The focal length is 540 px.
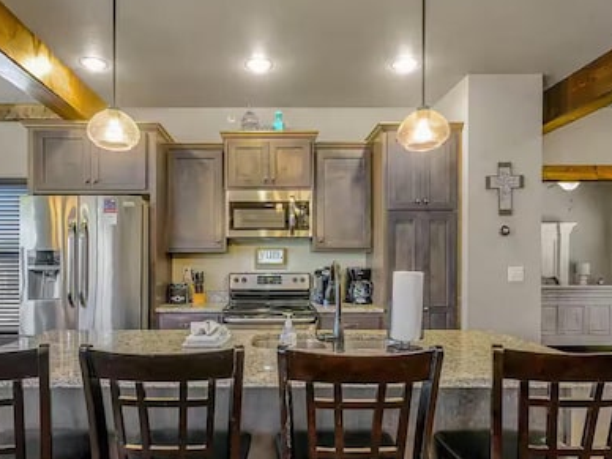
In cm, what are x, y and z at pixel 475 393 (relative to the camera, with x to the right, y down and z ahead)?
(65, 64, 211)

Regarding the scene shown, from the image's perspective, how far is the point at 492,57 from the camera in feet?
13.0

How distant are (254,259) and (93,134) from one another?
2346 mm

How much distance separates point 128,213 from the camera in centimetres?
405

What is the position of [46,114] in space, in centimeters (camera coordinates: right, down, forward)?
(-233, -103, 482)

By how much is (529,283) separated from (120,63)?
136 inches

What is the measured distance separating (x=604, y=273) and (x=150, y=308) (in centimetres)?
614

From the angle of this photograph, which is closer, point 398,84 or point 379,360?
point 379,360

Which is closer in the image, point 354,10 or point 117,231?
point 354,10

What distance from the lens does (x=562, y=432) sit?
215cm

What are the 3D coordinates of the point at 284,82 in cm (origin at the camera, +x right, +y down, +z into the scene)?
(-18, -116, 441)

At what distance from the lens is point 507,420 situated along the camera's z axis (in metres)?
2.11

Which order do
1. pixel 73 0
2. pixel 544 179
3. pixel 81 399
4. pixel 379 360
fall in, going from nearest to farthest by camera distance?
pixel 379 360, pixel 81 399, pixel 73 0, pixel 544 179

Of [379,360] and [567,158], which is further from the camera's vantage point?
[567,158]

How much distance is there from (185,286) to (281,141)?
150cm

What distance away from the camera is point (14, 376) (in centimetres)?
145

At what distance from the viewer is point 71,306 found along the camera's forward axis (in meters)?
3.88

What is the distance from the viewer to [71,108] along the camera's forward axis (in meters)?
4.05

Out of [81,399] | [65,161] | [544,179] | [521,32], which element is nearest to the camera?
[81,399]

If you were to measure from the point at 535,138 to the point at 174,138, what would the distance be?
3032mm

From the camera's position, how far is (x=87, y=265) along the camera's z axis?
3.91 metres

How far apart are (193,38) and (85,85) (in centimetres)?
131

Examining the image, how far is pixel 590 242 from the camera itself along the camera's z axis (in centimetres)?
761
